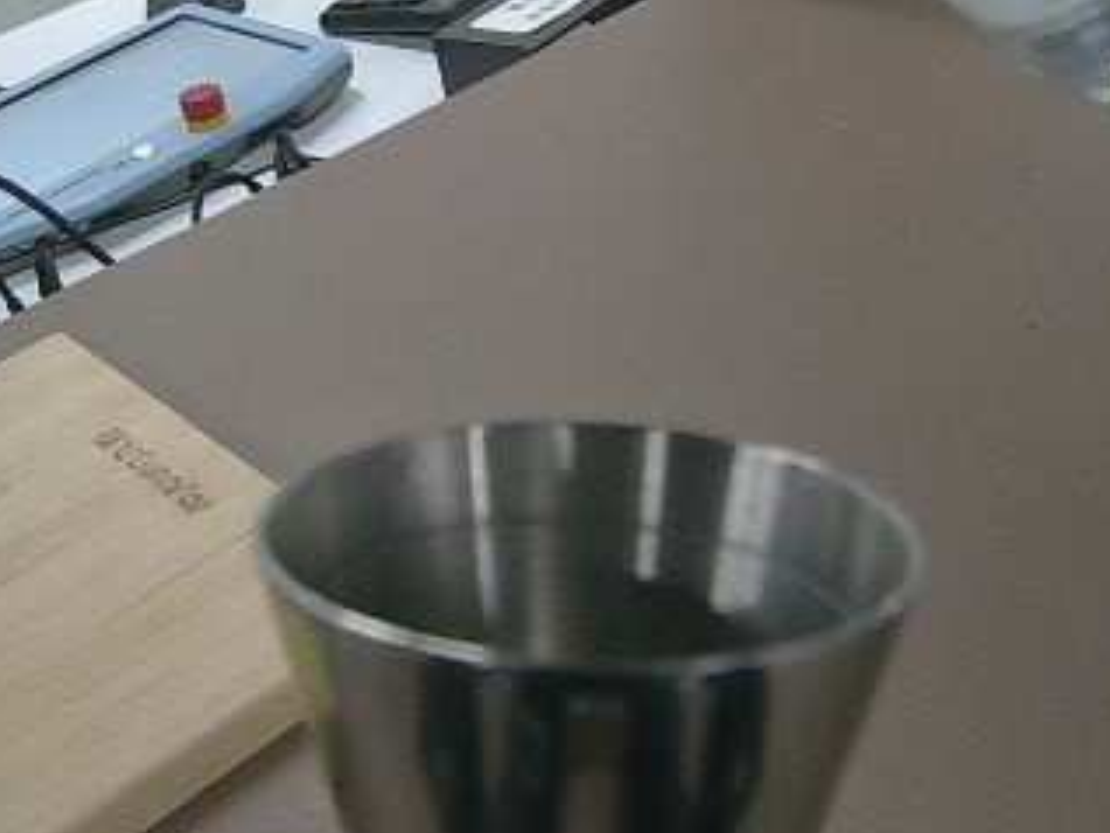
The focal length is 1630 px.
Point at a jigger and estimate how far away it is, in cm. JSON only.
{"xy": [586, 687], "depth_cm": 9.7}
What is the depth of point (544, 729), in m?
0.099
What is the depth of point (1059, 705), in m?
0.400
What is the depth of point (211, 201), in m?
0.988
